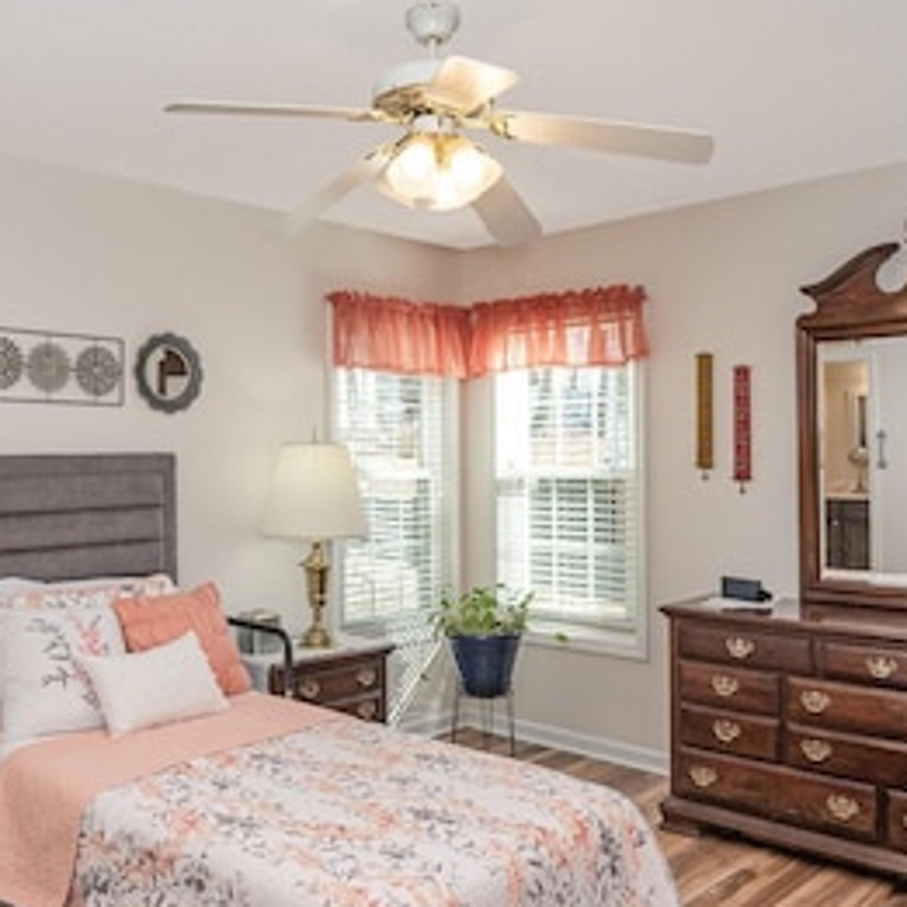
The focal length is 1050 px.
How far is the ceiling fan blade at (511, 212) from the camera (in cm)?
272.5
